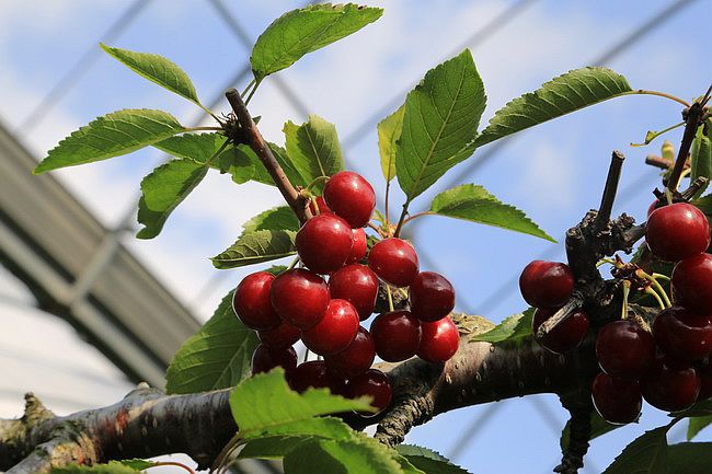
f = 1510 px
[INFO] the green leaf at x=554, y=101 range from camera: 61.2 centimeters
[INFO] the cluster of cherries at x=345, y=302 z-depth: 58.9 centimeters
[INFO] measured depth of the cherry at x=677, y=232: 56.3 centimeters
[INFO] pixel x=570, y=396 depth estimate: 64.1 centimeters
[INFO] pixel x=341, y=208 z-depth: 60.3 centimeters
